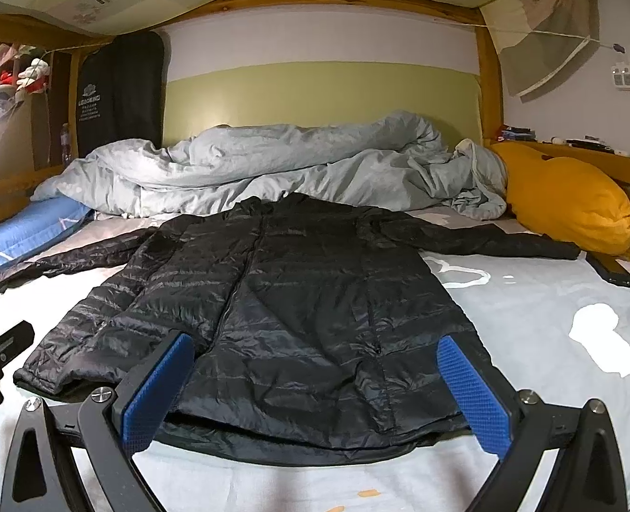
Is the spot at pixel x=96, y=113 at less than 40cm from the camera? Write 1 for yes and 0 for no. 0
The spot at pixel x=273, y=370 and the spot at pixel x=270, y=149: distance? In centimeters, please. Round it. 72cm
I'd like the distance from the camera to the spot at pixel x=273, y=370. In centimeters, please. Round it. 23cm
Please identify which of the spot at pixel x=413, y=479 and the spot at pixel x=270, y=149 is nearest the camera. the spot at pixel x=413, y=479
